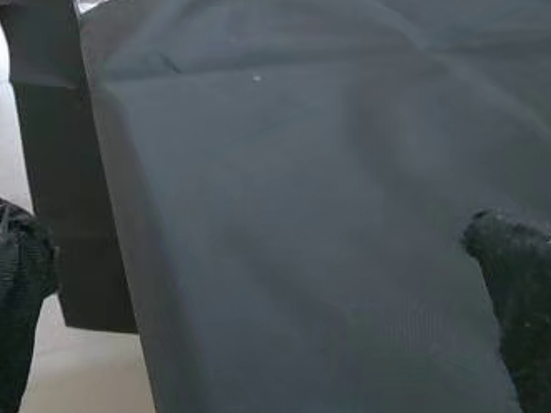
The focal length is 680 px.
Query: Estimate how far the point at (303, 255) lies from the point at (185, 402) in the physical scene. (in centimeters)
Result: ~5.1 centimetres
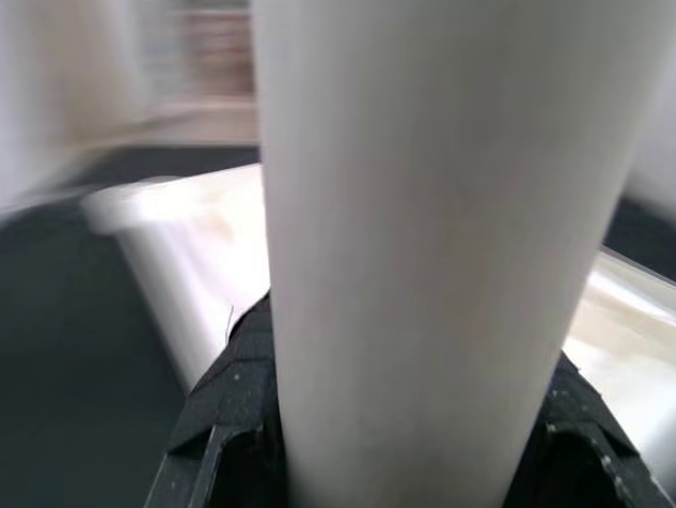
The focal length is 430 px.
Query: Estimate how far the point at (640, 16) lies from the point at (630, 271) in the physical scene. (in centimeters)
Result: ~41.7 centimetres
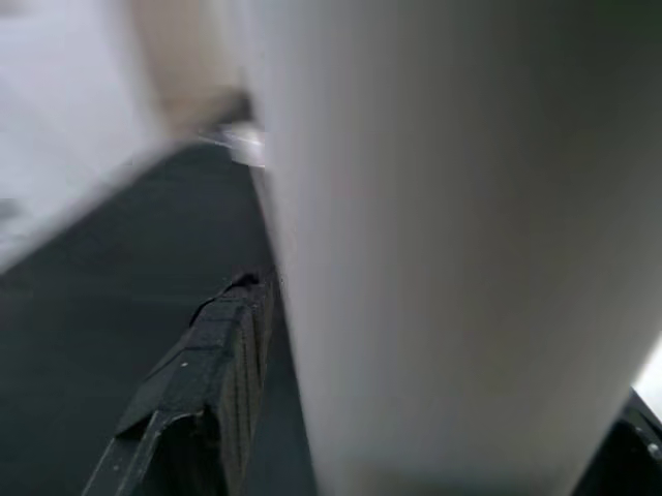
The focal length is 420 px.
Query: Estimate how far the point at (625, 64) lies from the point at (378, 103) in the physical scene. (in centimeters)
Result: ~2.2 centimetres
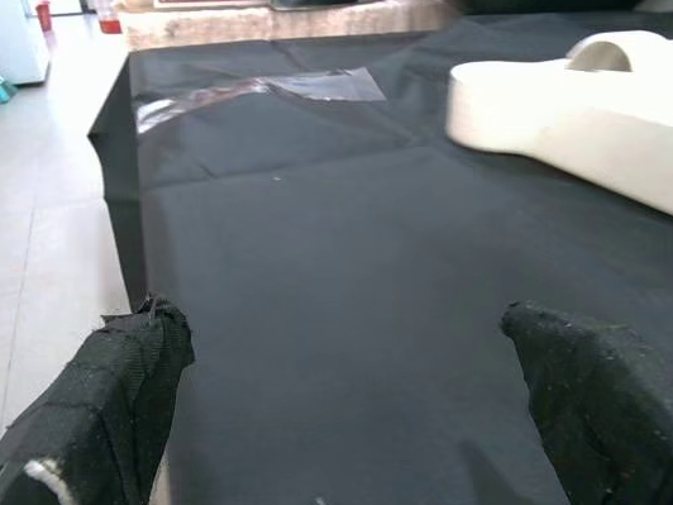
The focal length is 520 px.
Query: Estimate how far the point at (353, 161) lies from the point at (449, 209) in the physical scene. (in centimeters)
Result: ~6.6 centimetres
